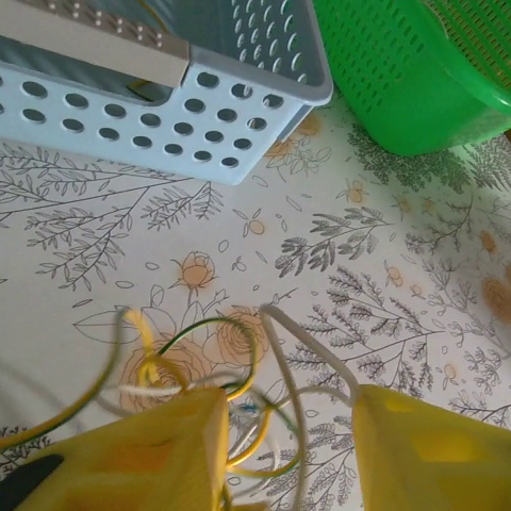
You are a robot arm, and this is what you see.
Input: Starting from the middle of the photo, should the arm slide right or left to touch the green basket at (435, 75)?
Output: Right
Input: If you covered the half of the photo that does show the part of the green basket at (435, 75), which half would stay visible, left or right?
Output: Left
